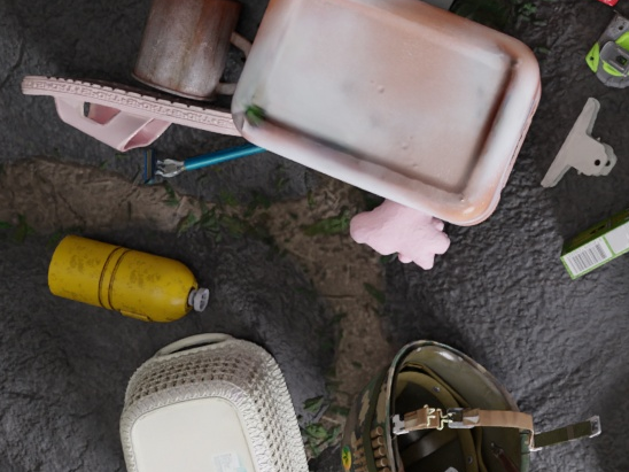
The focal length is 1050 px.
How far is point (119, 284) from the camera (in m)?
1.109
